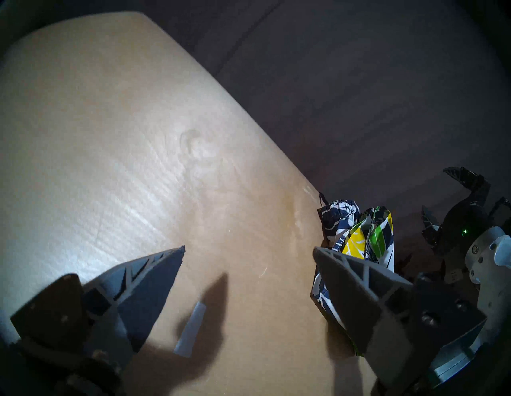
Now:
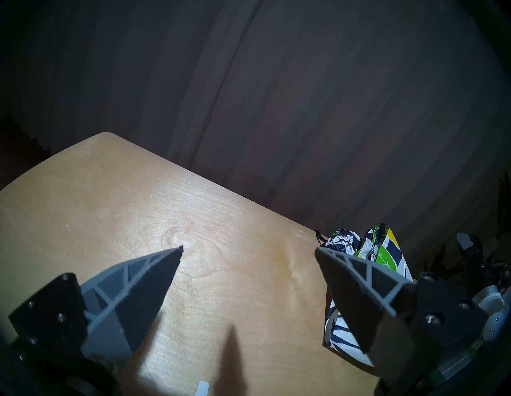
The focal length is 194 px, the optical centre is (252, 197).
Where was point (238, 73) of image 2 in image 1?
[289, 11]
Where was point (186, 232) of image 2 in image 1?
[207, 140]
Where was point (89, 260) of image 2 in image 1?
[93, 129]
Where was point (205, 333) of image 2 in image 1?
[211, 248]
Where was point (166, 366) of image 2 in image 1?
hidden
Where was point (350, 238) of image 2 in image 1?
[354, 208]
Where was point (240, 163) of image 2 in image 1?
[255, 105]
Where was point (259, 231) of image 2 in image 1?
[274, 171]
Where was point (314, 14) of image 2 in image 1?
out of view
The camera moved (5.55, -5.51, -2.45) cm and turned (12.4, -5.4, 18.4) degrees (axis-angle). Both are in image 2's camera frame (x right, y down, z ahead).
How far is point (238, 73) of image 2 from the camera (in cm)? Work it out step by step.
In image 1: (289, 11)
Lens distortion: too large to triangulate
Depth by eye: about 77.4 cm
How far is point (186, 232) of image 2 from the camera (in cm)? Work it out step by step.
In image 1: (207, 140)
Lens distortion: small
Without the rotation = (207, 140) rotated by (-12.4, 5.4, -18.4) degrees = (218, 197)
Shift in y = 197 - 232 = -35 px
Pixels from centre = 197 - 197 = 0 px
Depth = (focal length * move down - pixels from centre * move ahead) / shift = (194 * (-5.51) - 0 * (-2.45)) / (-35) = (-1068.94 - 0) / (-35) = -1068.94 / (-35) = 30.5 cm
